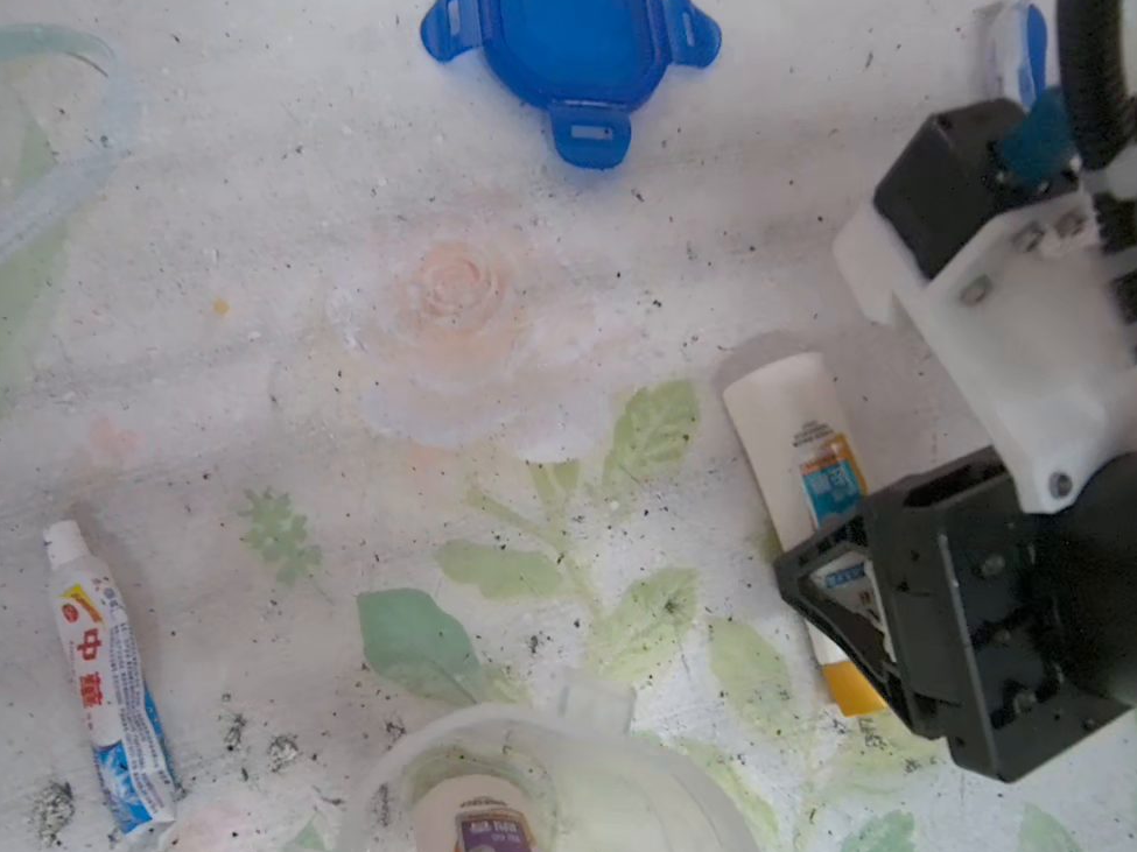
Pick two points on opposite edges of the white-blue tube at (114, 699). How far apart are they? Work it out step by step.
Physical size ≈ 9.6 cm
Edges: (63, 520), (152, 829)
Size in the image = √((152 − 63)² + (829 − 520)²) = 322 px
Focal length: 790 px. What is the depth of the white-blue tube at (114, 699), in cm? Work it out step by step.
Depth = focal length × physical size / size in the image = 790 × 9.6 / 322 = 23.6 cm
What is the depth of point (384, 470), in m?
0.285
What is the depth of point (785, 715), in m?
0.284
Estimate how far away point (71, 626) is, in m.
0.253
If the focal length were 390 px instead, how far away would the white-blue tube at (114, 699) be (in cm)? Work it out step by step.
Depth = focal length × physical size / size in the image = 390 × 9.6 / 322 = 11.6 cm
